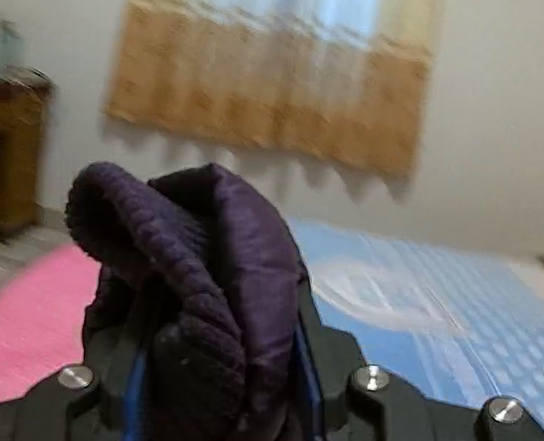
(1) Where along the depth axis is point x=129, y=43, counting from the camera? Use m.
Solution: Roughly 1.8 m from the viewpoint.
(2) How far into the scene is point x=319, y=294, counting from the camera? Use m.
Solution: 0.7 m, roughly.
(3) Is the gap between the camera and point x=405, y=5 smaller than 2.4 m? Answer yes or no.
Solution: Yes.
(4) Of point x=507, y=213 and point x=434, y=317, which one is farther from the camera?
Solution: Point x=507, y=213, I'd say.
(5) Distance of point x=423, y=248 from camera < 1.6 m? Answer yes or no.
Solution: Yes.
